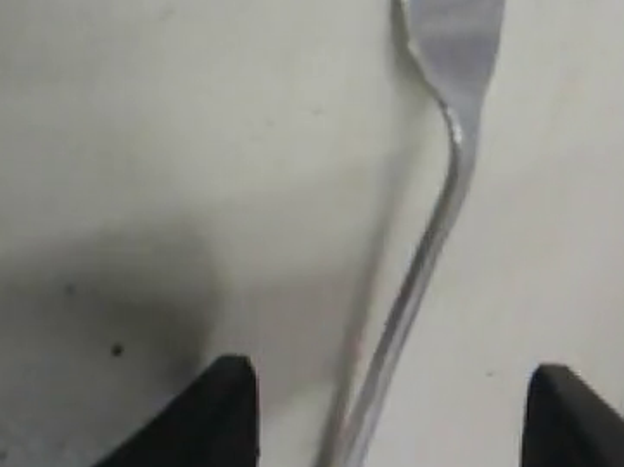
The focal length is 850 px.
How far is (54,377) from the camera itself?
0.107m

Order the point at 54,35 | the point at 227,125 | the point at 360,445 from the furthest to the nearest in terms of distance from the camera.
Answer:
the point at 360,445
the point at 227,125
the point at 54,35

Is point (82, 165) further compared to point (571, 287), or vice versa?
point (571, 287)

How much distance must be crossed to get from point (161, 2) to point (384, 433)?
4.64 inches

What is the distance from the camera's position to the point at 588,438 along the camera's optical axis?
9.3 cm

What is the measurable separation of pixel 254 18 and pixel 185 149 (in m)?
0.018

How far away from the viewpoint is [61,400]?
110mm

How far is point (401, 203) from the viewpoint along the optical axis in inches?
5.86

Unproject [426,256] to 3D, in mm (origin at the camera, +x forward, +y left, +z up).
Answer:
(158, -21, -4)

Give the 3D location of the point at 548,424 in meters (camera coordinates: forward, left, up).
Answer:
(0.102, -0.028, -0.023)

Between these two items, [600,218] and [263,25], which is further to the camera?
[600,218]

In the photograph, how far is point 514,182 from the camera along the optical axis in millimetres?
179

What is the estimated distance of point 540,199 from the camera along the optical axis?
193 mm

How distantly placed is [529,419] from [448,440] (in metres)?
0.118

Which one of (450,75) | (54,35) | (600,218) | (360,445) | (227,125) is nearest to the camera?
(54,35)

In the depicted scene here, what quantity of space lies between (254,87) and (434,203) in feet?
0.189

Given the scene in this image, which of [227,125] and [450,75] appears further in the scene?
[450,75]

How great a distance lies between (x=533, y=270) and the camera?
0.208 m

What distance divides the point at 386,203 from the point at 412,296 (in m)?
0.024

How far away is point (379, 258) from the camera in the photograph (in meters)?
0.151

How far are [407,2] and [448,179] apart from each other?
41mm

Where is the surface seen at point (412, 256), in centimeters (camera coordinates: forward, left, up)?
(16.0, -1.9, -0.4)

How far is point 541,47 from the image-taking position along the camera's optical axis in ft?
0.533
